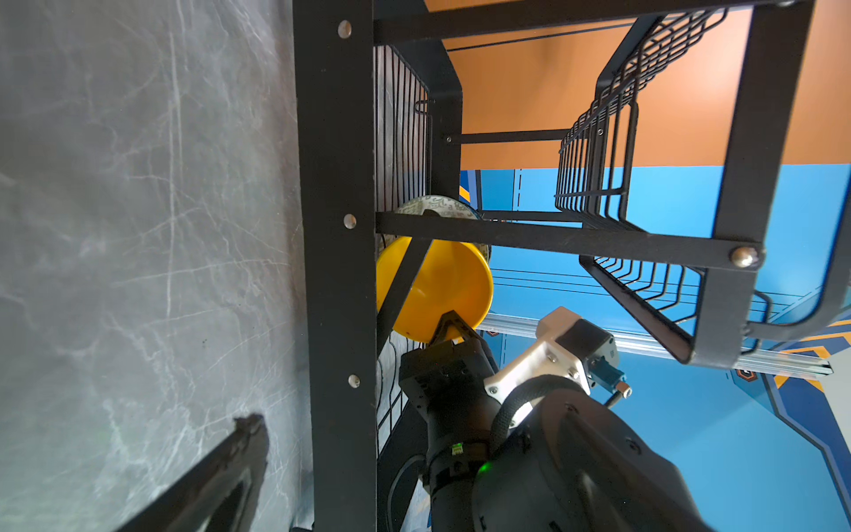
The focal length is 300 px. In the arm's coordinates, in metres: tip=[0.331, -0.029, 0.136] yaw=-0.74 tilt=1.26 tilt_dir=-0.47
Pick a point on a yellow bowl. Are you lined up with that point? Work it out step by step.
Yellow bowl: at (453, 283)
Spot straight below the gripper: (141, 366)
Error right in the image: about 0.210 m
Error up in the image: about -0.014 m (measured in the arm's xy plane; from this camera angle, the point appears above the landing spot)
Image right, in the arm's axes = (cos(yaw), sin(yaw)) = (cos(-0.74), sin(-0.74)) = (0.738, -0.674)
Image up, in the arm's axes = (-sin(yaw), cos(yaw)) = (0.674, 0.738)
Move = error right * image right + error up * image up = 0.210 * (0.738, -0.674) + (-0.014) * (0.674, 0.738) = (0.146, -0.152) m
New position = tip + move = (0.331, -0.029) + (0.146, -0.152) = (0.477, -0.181) m
Distance to move = sqrt(0.146^2 + (-0.152)^2) = 0.211 m
Lined up (within 0.02 m)? 0.211 >= 0.02, so no
